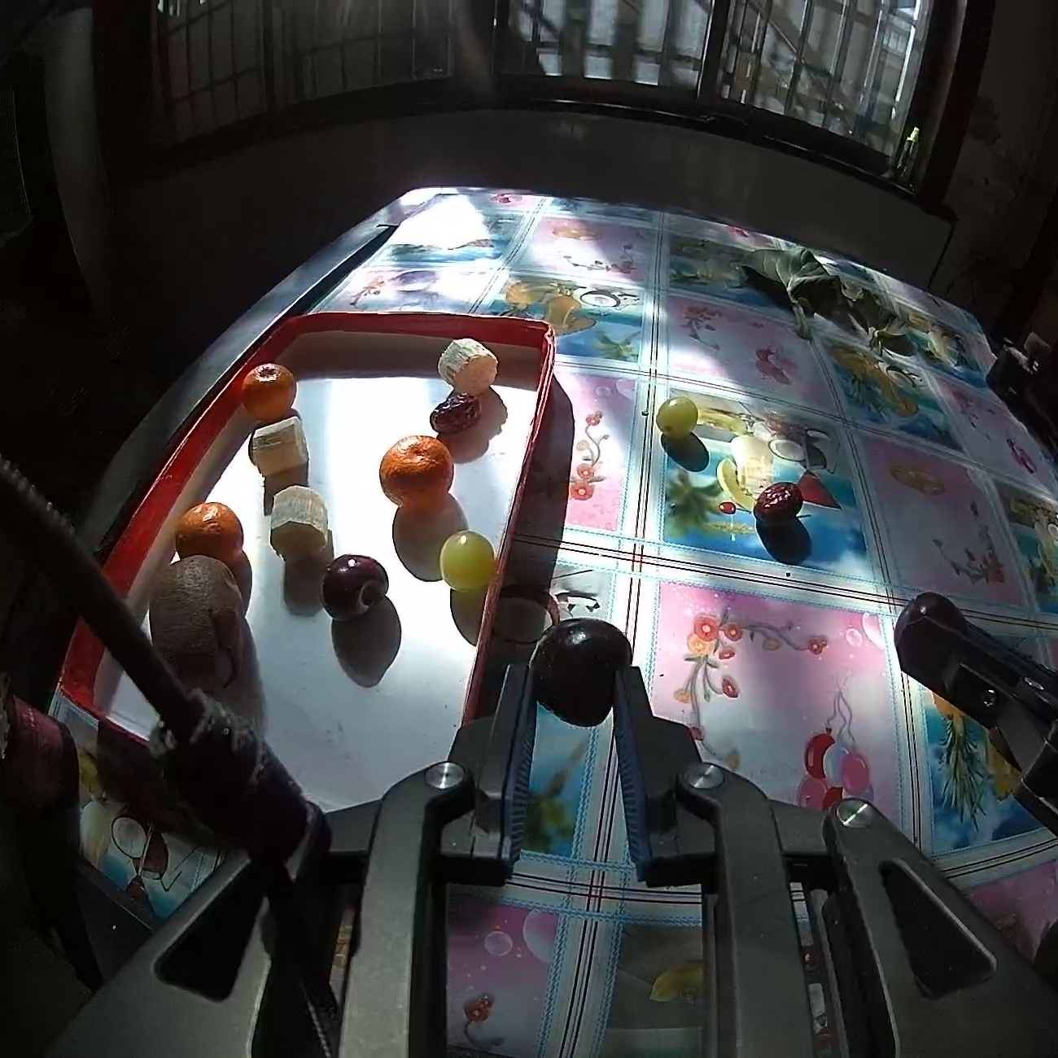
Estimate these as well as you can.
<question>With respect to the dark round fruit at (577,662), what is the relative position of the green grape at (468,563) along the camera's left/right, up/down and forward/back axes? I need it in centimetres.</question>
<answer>4.4 to the left / 2.2 up / 8.3 forward</answer>
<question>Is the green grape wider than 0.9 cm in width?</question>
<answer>Yes</answer>
